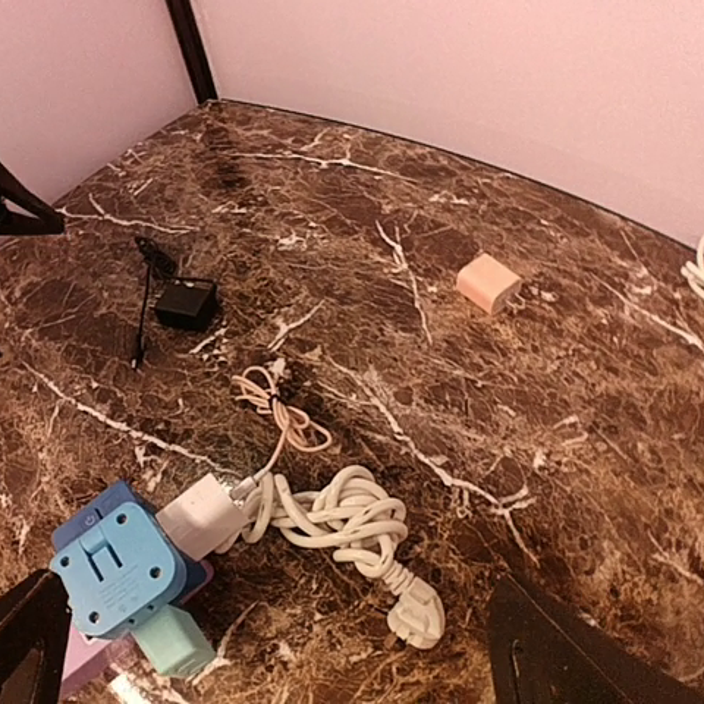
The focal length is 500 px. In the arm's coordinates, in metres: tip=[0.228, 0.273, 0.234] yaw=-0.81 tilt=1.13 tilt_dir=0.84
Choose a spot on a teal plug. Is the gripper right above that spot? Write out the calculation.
Teal plug: pixel (169, 638)
Spot straight below the gripper: (347, 664)
Offset right in the picture ≈ -0.085 m
Offset up in the picture ≈ 0.009 m
Picture right, in the arm's axes = (cos(yaw), sin(yaw)) = (cos(-0.81), sin(-0.81)) = (0.689, -0.724)
Picture up, in the arm's axes = (-sin(yaw), cos(yaw)) = (0.724, 0.689)
Move = offset right × picture right + offset up × picture up = -0.085 × (0.689, -0.724) + 0.009 × (0.724, 0.689) = (-0.052, 0.068) m
Target = tip + move = (0.228, 0.273) + (-0.052, 0.068) = (0.176, 0.341) m
Length of the move = √((-0.052)² + 0.068²) = 0.086 m
Lined up (within 0.02 m)? 0.086 ≥ 0.02, so no
